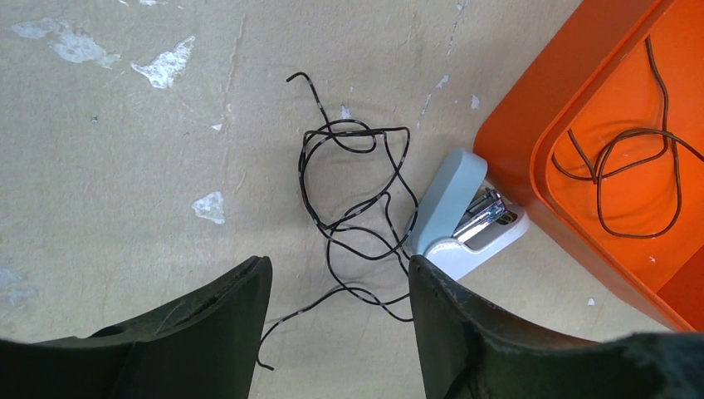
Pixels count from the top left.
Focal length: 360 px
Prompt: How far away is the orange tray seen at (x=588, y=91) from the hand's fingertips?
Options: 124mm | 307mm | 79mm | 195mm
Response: 124mm

